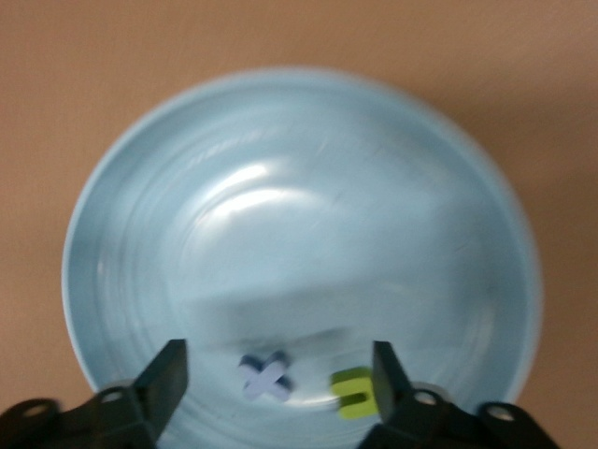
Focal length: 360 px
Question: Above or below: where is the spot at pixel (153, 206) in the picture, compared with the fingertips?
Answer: The spot at pixel (153, 206) appears above the fingertips in the picture.

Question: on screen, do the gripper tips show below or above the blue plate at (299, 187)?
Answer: In the image, the gripper tips are below the blue plate at (299, 187).

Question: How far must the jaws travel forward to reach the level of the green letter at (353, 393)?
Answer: Close to 0.7 centimetres.

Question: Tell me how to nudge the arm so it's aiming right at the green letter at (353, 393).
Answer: Shift it 3.5 centimetres to the right and 1.7 centimetres down.

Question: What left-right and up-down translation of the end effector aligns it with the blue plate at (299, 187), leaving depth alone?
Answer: I'd say 0.9 centimetres to the right and 8.0 centimetres up.

